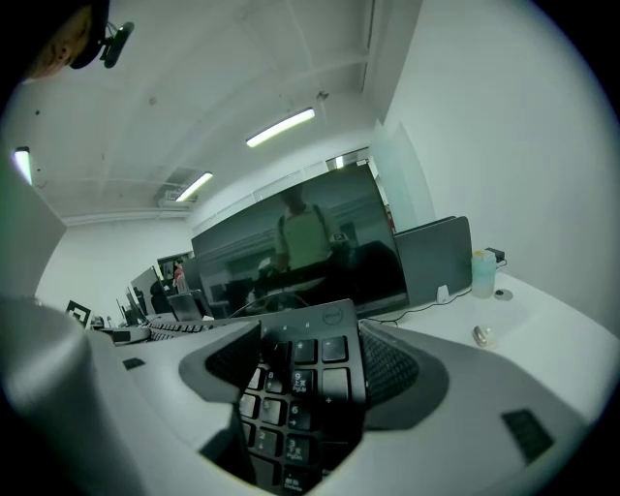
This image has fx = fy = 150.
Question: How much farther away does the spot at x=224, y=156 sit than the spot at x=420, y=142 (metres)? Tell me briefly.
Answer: By about 1.7 m.

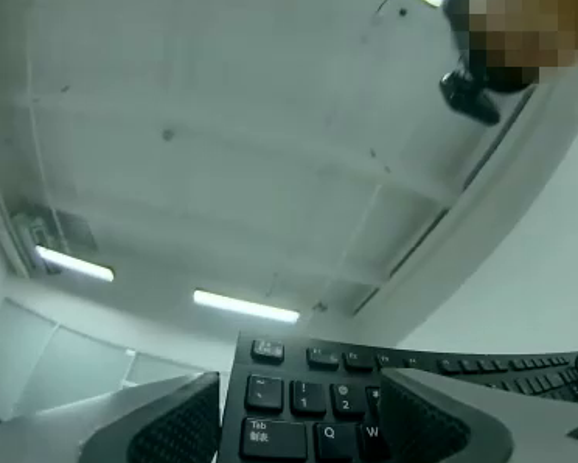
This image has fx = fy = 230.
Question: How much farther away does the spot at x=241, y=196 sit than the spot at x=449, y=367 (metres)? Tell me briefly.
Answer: By about 2.5 m.

